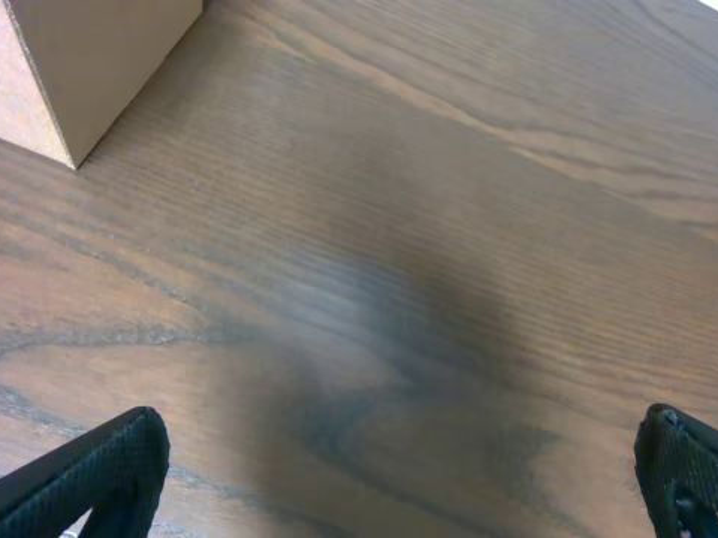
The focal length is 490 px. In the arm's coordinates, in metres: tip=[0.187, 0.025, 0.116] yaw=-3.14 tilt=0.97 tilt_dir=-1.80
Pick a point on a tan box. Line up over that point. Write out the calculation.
Tan box: at (39, 65)
Spot straight below the gripper: (298, 491)
Error right in the image ≈ -0.121 m
Error up in the image ≈ 0.135 m
Image right, in the arm's axes = (cos(yaw), sin(yaw)) = (cos(-3.14), sin(-3.14)) = (-1.000, -0.002)
Image up, in the arm's axes = (-sin(yaw), cos(yaw)) = (0.002, -1.000)
Move = error right × image right + error up × image up = -0.121 × (-1.000, -0.002) + 0.135 × (0.002, -1.000) = (0.121, -0.135) m
Goal = tip + move = (0.187, 0.025) + (0.121, -0.135) = (0.308, -0.110) m
Distance to move = √(0.121² + (-0.135)²) = 0.181 m
Lined up before moving (within 0.02 m)? 0.181 ≥ 0.02, so no
